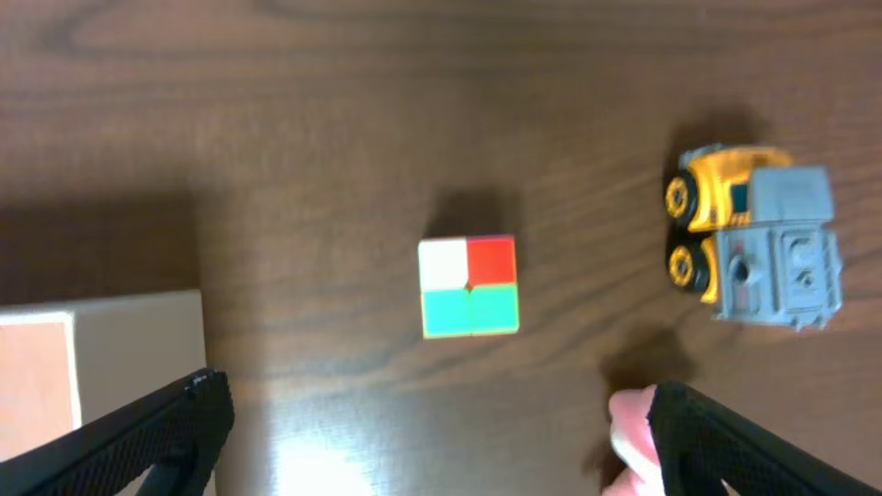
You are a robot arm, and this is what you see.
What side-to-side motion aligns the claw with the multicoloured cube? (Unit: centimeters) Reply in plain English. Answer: The left-right offset of the multicoloured cube with respect to the end effector is 1.5 cm right.
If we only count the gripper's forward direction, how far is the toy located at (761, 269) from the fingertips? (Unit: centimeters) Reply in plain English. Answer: Along the gripper's pointing direction, the toy located at (761, 269) lies ahead of the fingertips by 12.7 cm.
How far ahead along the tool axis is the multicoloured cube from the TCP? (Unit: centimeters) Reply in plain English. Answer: The forward offset of the multicoloured cube from the gripper's fingertips along the approach axis is 13.7 cm.
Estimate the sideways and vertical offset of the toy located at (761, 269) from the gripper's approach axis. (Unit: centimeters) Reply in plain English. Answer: The alignment correction needed for the toy located at (761, 269) in the gripper frame is 16.2 cm right and 3.2 cm down.
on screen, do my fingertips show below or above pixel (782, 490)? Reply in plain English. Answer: The fingertips appear above pixel (782, 490) in the picture.
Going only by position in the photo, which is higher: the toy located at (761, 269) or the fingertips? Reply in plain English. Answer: The toy located at (761, 269) is higher in the photo.
